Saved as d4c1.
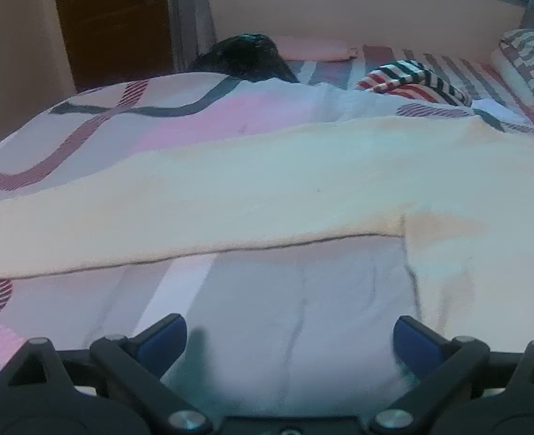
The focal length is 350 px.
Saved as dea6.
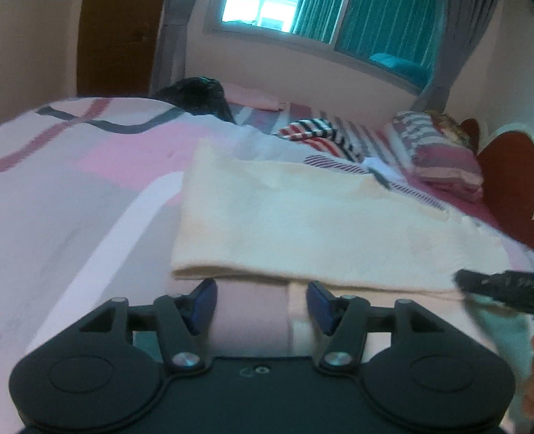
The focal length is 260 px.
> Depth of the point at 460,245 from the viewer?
Roughly 27.6 cm
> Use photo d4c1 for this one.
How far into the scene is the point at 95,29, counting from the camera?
Roughly 180.9 cm
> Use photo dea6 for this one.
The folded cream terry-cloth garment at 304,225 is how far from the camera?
Roughly 22.0 cm
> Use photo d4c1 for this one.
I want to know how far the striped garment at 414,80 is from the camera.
Roughly 76.8 cm
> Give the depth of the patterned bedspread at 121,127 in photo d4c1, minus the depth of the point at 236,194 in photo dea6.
12.9 cm
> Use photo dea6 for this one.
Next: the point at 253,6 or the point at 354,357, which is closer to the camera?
The point at 354,357
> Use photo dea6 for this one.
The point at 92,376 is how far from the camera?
Roughly 4.3 cm
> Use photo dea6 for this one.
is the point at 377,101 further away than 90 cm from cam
Yes
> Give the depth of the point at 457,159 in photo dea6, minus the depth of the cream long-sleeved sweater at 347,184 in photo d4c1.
82.5 cm
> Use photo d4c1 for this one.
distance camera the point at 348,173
Roughly 26.0 cm
